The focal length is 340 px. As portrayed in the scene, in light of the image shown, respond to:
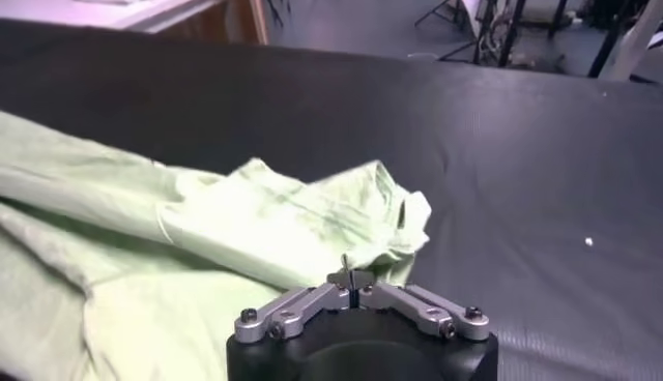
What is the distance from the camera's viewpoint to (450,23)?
2.993 m

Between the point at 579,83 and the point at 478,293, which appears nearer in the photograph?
the point at 478,293

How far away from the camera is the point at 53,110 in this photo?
0.452 metres

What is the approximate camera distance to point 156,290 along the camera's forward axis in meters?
0.247

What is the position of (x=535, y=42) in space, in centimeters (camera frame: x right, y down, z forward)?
(154.7, -117.1, 259.5)

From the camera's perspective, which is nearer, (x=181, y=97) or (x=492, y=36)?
(x=181, y=97)

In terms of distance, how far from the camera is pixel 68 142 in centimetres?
36.9

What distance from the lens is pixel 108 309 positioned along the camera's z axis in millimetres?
240

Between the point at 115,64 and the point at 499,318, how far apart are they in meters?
0.646

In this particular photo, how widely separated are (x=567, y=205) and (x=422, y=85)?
24.6cm

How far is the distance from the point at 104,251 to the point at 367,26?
3211mm

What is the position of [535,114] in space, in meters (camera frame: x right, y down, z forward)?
(0.240, -0.097, 0.404)

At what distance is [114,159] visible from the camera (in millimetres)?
342

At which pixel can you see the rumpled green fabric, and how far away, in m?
(258, 218), 0.272 m

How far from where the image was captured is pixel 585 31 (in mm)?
2711

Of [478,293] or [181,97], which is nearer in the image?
[478,293]

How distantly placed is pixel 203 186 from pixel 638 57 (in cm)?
165.0

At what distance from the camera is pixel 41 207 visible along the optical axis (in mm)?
271
